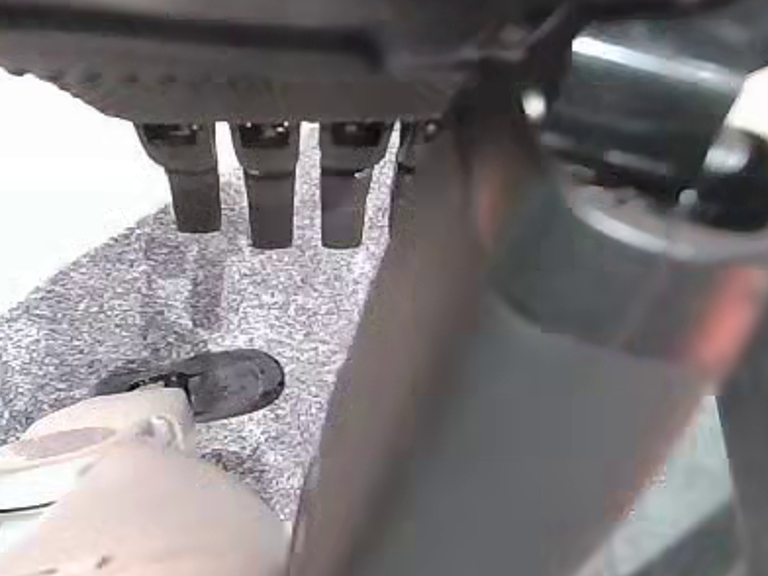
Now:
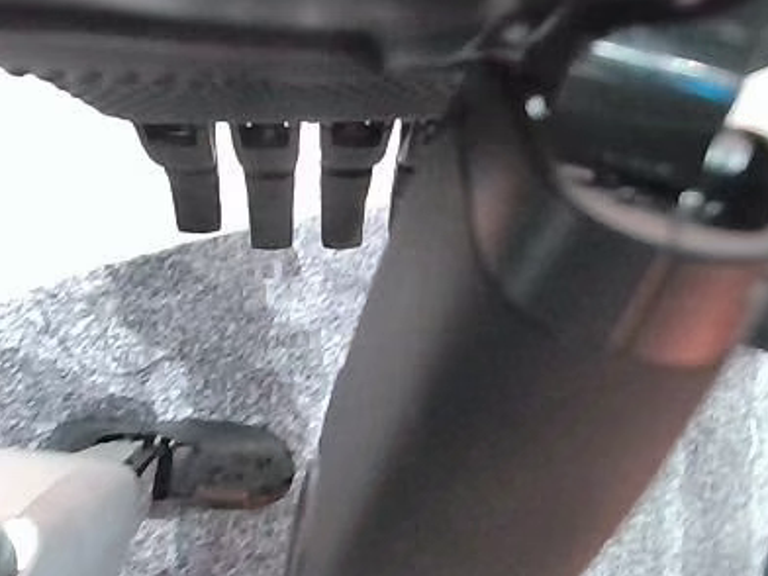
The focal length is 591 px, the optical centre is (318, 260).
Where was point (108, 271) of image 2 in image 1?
[90, 257]
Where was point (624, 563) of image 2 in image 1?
hidden
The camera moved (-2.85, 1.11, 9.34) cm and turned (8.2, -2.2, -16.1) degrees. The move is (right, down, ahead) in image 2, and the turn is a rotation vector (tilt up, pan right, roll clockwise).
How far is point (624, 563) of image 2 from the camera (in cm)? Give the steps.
In image 1: hidden, so can't triangulate
Estimated depth ≈ 54.2 cm
